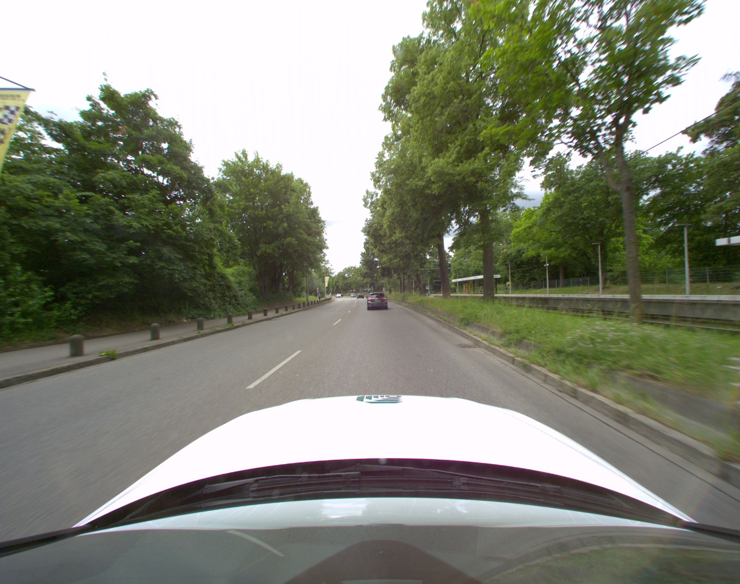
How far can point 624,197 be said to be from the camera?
606 centimetres

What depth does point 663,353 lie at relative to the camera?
352 centimetres

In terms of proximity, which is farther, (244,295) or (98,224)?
(244,295)

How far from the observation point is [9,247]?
880cm

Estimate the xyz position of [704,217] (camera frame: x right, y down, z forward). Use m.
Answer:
(21.79, -4.78, 18.30)

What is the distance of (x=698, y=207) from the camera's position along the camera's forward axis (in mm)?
19997

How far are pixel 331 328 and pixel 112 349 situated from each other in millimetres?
6889

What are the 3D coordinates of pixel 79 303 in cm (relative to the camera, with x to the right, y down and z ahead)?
(-1141, 51, 1067)

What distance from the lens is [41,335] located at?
926cm

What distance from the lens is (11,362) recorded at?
6.72 meters

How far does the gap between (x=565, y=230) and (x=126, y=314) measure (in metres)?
34.0

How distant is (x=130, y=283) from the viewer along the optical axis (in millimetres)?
11992

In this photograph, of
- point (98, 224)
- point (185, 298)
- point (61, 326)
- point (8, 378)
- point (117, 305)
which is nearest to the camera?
point (8, 378)

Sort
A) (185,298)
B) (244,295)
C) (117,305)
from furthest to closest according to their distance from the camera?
(244,295), (185,298), (117,305)

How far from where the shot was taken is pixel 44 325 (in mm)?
9866

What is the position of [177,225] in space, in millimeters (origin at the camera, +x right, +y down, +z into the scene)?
(-9776, -3172, 13661)

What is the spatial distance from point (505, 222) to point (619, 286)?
2151 centimetres

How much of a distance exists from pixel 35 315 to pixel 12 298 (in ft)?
2.43

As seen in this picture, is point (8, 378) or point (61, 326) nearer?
point (8, 378)

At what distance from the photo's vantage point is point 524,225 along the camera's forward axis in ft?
119

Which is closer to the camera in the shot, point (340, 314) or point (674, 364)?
point (674, 364)

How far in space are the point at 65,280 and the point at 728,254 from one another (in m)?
38.9

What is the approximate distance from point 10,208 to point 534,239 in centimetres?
4714
